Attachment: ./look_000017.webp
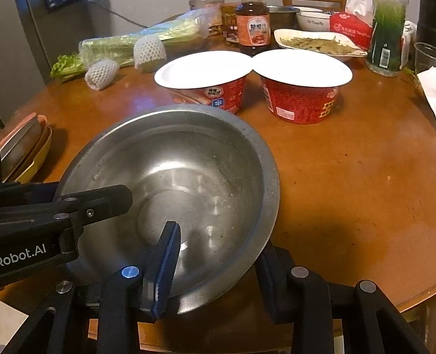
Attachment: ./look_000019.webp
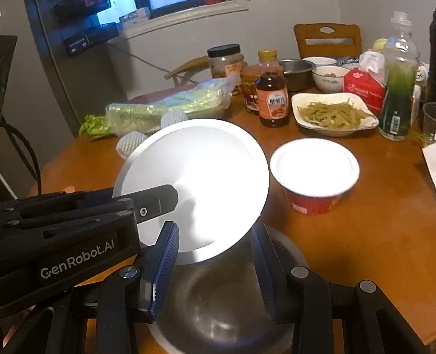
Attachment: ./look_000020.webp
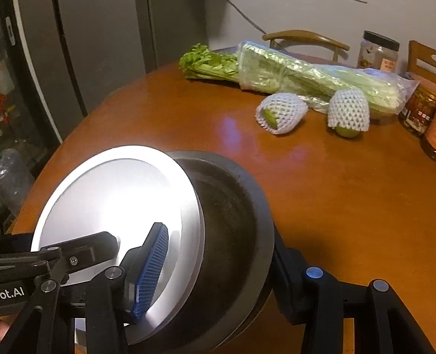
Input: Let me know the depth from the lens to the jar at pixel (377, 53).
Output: It's about 14.0 in away.
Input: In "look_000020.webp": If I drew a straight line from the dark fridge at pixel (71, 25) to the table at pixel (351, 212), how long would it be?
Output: About 45.0 in apart.
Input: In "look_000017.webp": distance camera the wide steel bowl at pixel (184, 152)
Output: Maybe 6.8 in.
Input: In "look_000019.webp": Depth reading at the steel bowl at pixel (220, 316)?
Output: Roughly 7.7 in.
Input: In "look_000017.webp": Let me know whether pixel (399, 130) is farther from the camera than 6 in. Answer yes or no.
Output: yes
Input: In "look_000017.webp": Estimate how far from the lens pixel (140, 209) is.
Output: I'd say 6.7 in.
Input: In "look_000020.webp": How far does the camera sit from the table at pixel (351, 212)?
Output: I'd say 8.1 in.
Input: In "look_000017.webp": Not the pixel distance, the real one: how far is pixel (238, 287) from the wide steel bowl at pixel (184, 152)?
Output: Looks like 4.1 in.
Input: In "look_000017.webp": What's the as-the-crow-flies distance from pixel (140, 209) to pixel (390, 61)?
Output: It comes to 16.6 in.
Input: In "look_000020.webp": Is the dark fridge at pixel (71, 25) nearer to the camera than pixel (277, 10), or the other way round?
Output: The dark fridge at pixel (71, 25), by the look of it.
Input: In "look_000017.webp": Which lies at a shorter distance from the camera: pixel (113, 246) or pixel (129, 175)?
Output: Closer: pixel (113, 246)
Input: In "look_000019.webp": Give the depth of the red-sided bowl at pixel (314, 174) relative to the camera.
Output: Estimated at 11.0 in.
